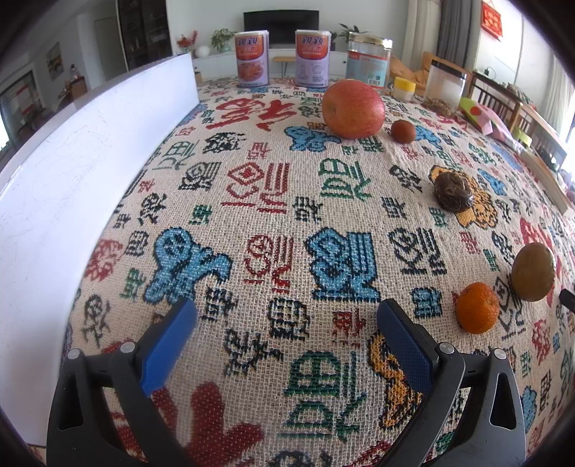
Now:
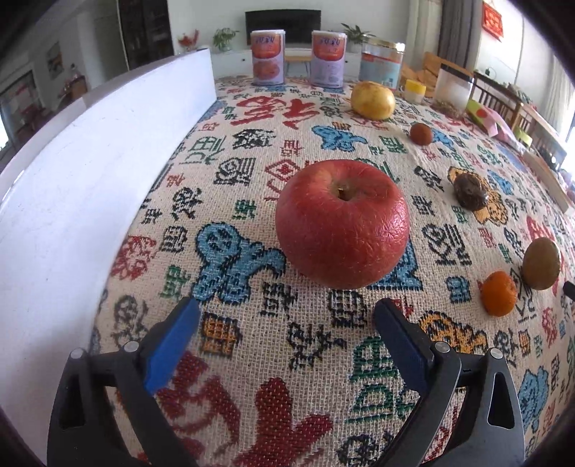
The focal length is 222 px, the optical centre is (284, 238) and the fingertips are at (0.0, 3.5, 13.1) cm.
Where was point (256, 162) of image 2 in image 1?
[220, 167]
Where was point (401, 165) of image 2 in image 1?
[375, 164]
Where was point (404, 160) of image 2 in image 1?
[379, 160]
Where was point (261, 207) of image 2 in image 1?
[216, 212]
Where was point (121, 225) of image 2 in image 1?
[95, 229]
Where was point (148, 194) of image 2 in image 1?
[122, 199]
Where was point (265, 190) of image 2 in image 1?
[224, 195]
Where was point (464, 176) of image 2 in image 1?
[446, 175]
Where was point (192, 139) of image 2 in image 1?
[168, 145]
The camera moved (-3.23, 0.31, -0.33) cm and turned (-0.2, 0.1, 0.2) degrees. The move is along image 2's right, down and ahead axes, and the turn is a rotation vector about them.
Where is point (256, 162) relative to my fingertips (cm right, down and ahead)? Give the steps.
Match in image 1: (220, 167)
Lens distortion: small
Without the rotation = (220, 167) rotated by (0.2, -0.1, -0.2) degrees = (219, 166)
Disparity in x = 219 − 256 = -37 px
Pixels from centre = 219 − 284 = -65 px
Depth = (focal length × move right − pixels from centre × move ahead) ÷ disparity = (222 × (-3.23) − (-65) × (-0.33)) ÷ (-37) = (-717.06 − 21.45) ÷ (-37) = -738.51 ÷ (-37) = 20.0 cm
Right of the camera ≈ -2.7 cm
Down from the camera ≈ -7.1 cm
Offset = (right, down, depth) − fingertips = (-2.7, -7.1, 20.0) − (0.0, 3.5, 13.1) = (-2.7, -10.6, 6.9) cm
Between the fingers? no
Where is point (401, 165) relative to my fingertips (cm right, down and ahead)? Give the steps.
Match in image 1: (375, 164)
Lens distortion: too large to triangulate
Estimated depth ≈ 19.4 cm
Right of the camera ≈ 11.8 cm
Down from the camera ≈ -7.4 cm
Offset = (right, down, depth) − fingertips = (11.8, -7.4, 19.4) − (0.0, 3.5, 13.1) = (11.8, -10.9, 6.3) cm
Between the fingers? no
